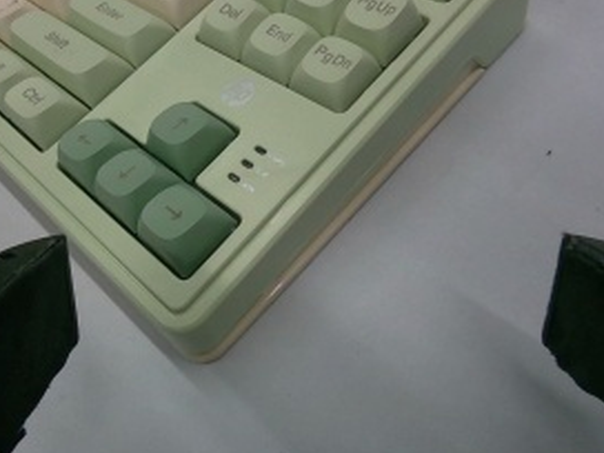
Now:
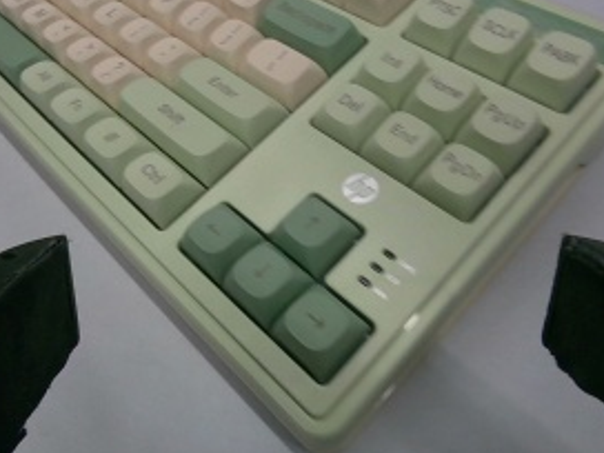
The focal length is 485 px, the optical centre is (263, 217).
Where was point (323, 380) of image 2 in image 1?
[185, 276]
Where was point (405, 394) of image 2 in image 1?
[290, 297]
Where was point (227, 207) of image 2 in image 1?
[106, 122]
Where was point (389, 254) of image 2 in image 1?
[261, 149]
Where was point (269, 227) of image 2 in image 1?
[145, 136]
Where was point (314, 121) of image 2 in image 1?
[199, 36]
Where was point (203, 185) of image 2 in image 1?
[86, 105]
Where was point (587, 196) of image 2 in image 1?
[487, 97]
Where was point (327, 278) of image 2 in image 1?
[198, 179]
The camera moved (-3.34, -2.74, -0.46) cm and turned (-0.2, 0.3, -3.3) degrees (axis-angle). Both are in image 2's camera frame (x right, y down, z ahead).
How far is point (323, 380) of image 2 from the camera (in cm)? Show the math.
In image 1: (185, 276)
Lens distortion: small
Corrected for the turn = (185, 276) rotated by (0.2, -0.3, 3.3) degrees = (179, 270)
Disparity in x = 179 - 323 = -144 px
Pixels from centre = 179 - 263 = -84 px
Depth = (focal length * move right - pixels from centre * move ahead) / disparity = (485 * (-3.34) - (-84) * (-0.46)) / (-144) = (-1619.9 - 38.64) / (-144) = -1658.54 / (-144) = 11.5 cm
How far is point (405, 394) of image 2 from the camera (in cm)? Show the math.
In image 1: (290, 297)
Lens distortion: small
Corrected for the turn = (290, 297) rotated by (0.2, -0.3, 3.3) degrees = (283, 297)
Disparity in x = 283 - 405 = -122 px
Pixels from centre = 283 - 263 = 20 px
Depth = (focal length * move right - pixels from centre * move ahead) / disparity = (485 * (-3.34) - 20 * (-0.46)) / (-122) = (-1619.9 - (-9.2)) / (-122) = -1610.7 / (-122) = 13.2 cm
